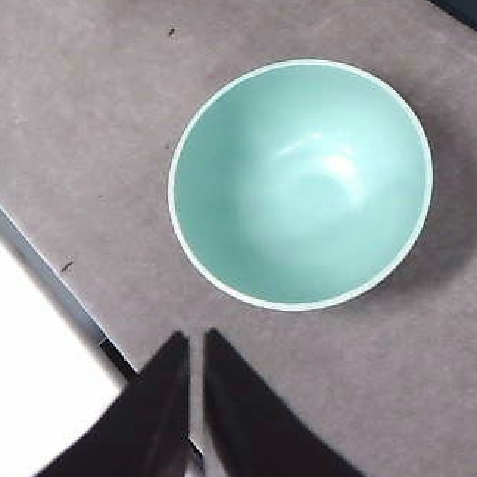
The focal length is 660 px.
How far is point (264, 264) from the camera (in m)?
0.34
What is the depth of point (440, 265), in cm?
32.2
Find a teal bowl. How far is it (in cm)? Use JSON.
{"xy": [301, 180], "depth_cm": 35.7}
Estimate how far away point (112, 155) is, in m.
0.40
